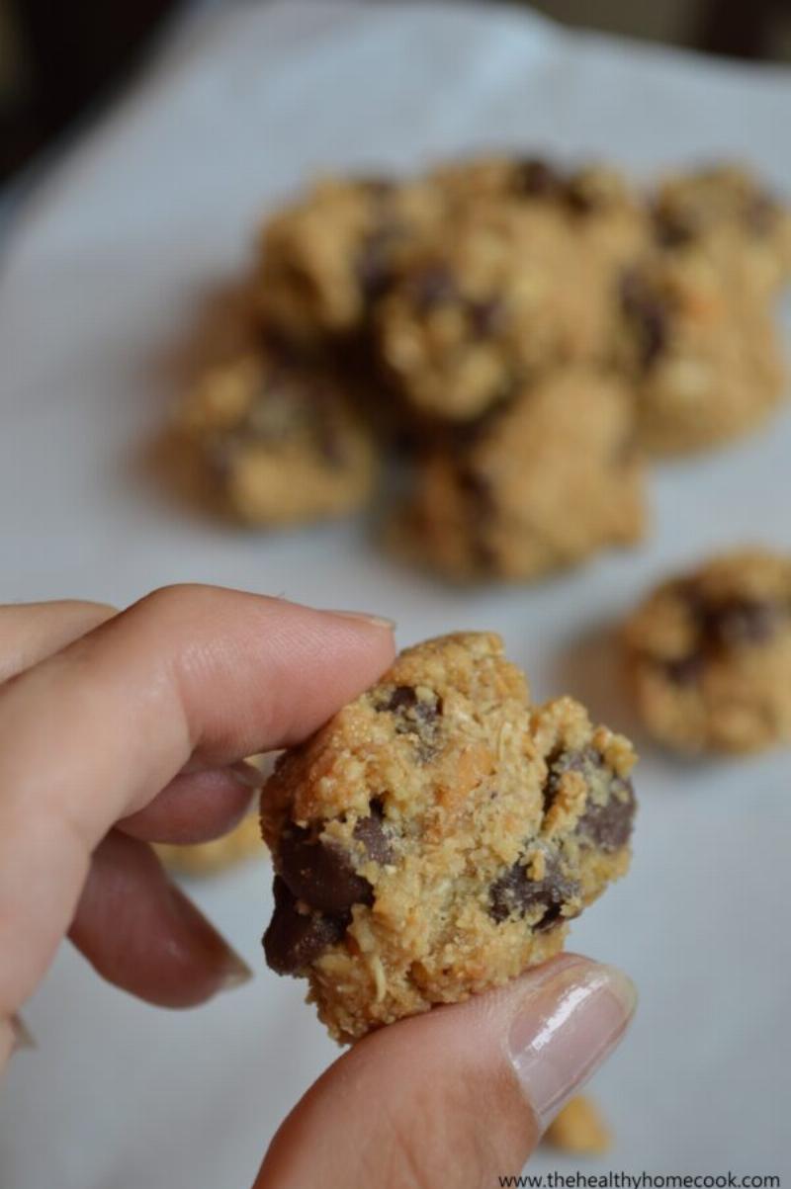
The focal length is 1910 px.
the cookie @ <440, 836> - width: 3 centimeters
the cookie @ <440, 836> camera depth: 17 centimeters
